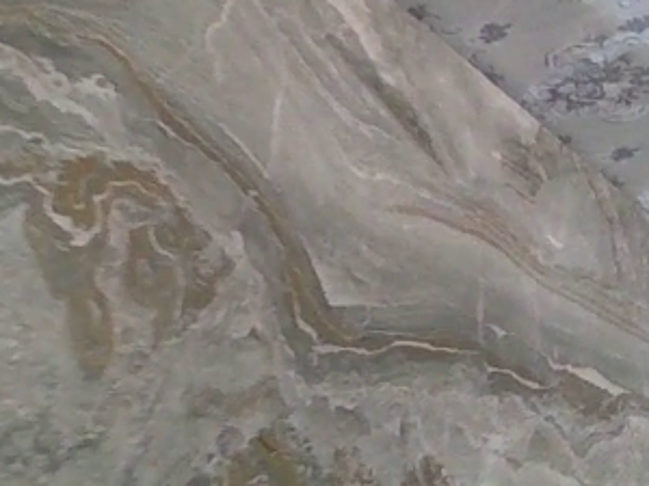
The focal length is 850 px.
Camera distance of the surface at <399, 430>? I'd estimate 24.9 cm.
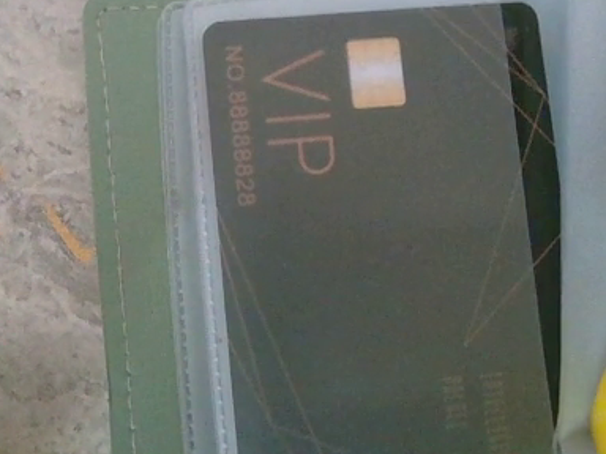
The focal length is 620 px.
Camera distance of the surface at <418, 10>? I'd estimate 9.8 cm.
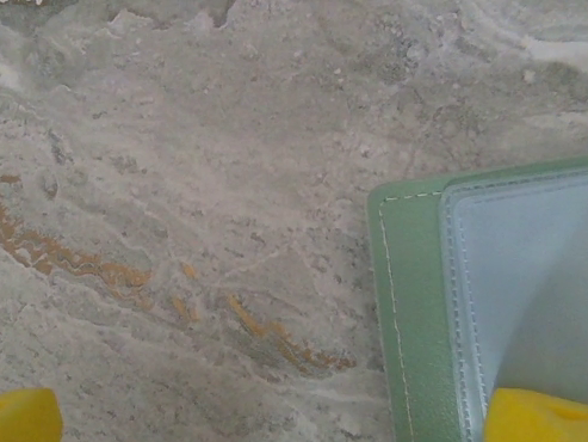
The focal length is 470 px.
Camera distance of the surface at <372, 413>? I'd estimate 10.4 cm.
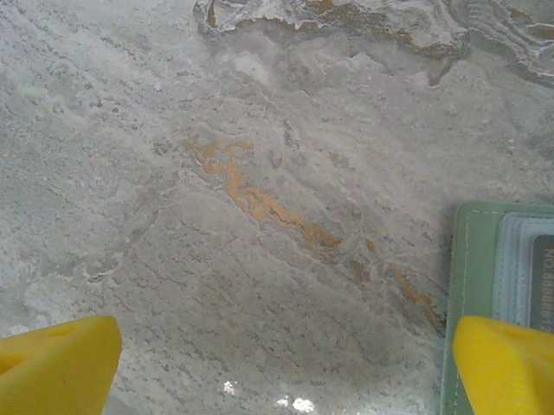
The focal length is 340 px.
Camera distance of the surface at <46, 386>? I'd estimate 6.7 cm.
